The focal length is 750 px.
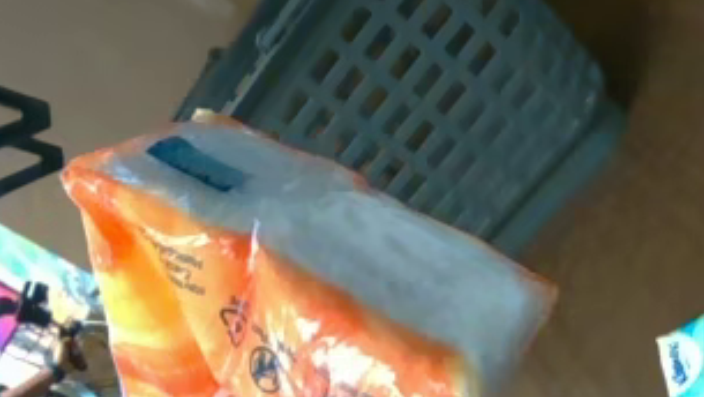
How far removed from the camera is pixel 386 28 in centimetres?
53.9

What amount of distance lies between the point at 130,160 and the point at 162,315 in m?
0.021

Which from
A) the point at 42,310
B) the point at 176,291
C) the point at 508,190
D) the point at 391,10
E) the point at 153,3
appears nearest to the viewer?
the point at 176,291

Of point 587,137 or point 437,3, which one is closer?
point 437,3

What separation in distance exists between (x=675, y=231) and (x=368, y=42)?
0.248m

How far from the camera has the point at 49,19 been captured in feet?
2.771

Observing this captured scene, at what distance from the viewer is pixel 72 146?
0.893 meters

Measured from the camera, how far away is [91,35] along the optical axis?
0.857 m

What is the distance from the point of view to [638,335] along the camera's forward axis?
1.567 ft

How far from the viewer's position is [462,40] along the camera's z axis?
1.821ft

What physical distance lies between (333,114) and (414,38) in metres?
0.079

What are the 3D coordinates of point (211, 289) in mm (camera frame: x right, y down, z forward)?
(-17, 11, 89)

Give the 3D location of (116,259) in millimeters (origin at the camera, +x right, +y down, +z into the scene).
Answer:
(-32, 8, 101)

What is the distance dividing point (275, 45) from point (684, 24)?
0.355 m

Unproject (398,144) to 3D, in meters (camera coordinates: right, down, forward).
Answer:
(0.035, -0.041, 0.577)

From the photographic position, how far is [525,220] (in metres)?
0.638

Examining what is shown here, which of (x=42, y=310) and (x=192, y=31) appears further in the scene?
(x=42, y=310)

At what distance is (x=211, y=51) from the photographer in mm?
882

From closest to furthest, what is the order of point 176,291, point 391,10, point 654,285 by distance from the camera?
point 176,291 → point 654,285 → point 391,10

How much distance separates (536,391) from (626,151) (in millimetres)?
210

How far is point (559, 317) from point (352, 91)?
0.226 m

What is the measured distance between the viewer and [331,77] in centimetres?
54.3

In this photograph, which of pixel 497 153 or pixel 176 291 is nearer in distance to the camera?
pixel 176 291
